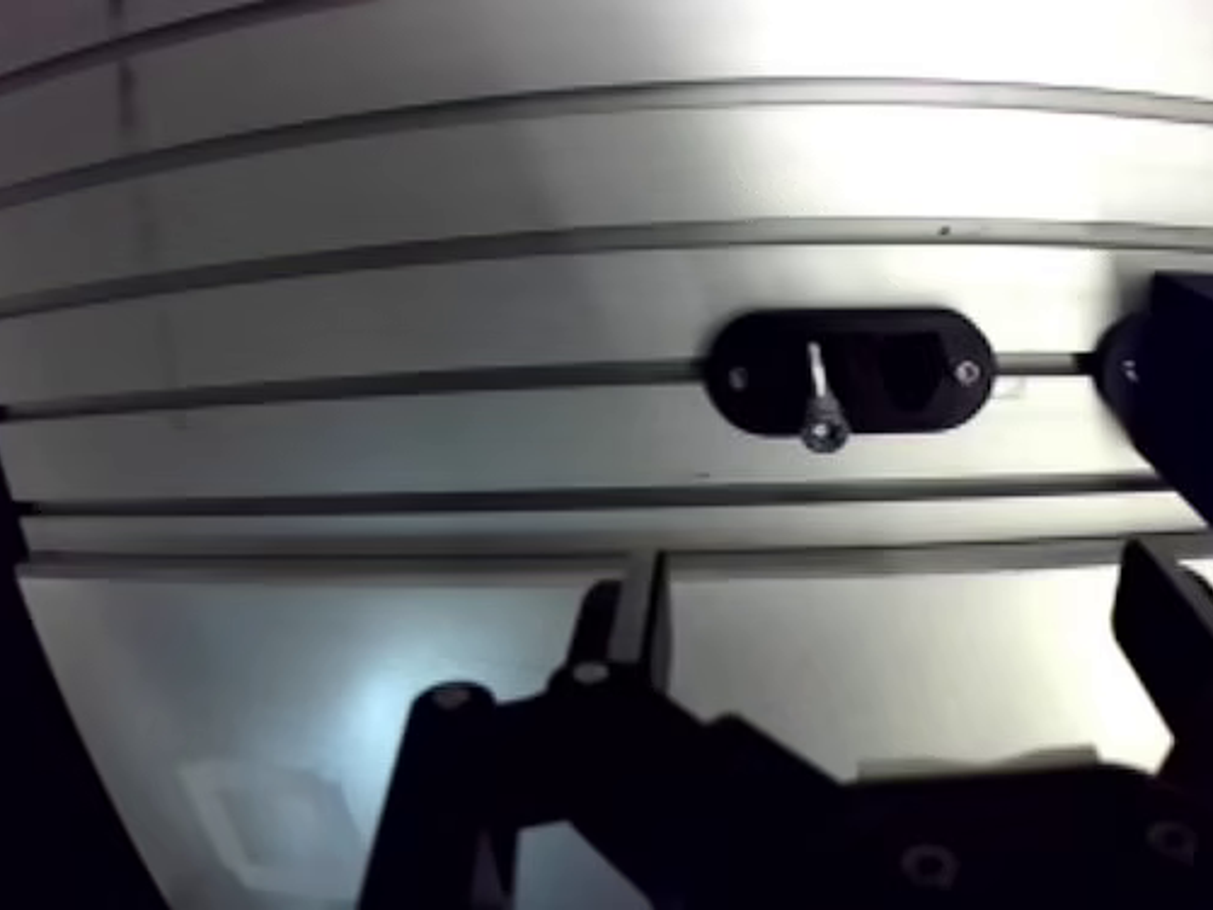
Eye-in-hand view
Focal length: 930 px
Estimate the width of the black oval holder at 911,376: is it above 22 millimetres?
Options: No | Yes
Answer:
Yes
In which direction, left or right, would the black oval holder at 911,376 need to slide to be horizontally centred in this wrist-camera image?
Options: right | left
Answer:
left
